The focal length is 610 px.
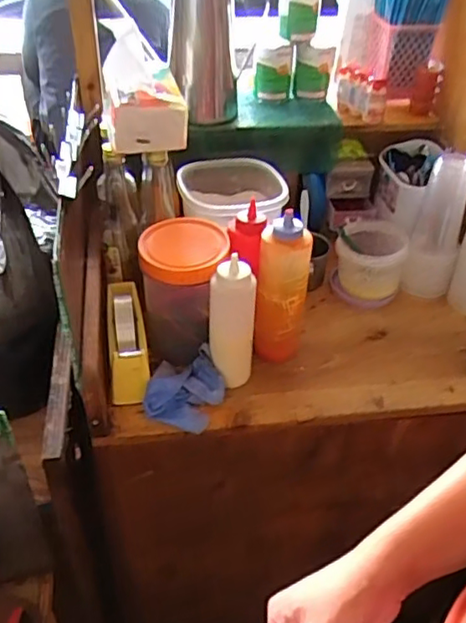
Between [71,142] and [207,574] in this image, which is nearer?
[71,142]

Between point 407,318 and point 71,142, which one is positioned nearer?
point 71,142

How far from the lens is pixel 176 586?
3.441 feet

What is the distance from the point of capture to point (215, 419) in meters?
0.829

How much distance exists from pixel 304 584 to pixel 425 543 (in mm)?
98

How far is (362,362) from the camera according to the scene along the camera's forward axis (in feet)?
3.107

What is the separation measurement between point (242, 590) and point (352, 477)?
1.067 ft

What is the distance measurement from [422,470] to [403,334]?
21.7 centimetres

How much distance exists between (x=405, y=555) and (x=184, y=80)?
0.878 metres

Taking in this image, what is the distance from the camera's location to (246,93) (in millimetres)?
1148

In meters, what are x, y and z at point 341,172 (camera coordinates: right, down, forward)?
(0.202, -0.257, 1.136)

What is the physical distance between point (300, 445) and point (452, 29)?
0.781 m

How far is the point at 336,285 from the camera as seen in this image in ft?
3.644

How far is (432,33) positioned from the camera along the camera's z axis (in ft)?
3.652

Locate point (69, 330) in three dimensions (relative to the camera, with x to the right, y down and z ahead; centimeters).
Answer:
(-19.2, 2.2, 71.1)

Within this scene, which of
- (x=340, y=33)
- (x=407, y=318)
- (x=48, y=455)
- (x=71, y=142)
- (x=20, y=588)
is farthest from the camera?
(x=340, y=33)

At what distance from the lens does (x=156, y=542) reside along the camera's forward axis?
3.172ft

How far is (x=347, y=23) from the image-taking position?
46.27 inches

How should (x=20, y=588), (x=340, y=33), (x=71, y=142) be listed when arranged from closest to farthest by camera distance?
(x=20, y=588) → (x=71, y=142) → (x=340, y=33)

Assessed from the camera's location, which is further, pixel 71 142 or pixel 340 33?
pixel 340 33

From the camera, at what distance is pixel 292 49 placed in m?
1.155

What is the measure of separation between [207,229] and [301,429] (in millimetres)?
324

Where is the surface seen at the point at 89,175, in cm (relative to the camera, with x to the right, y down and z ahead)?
(-17.9, -17.0, 76.5)
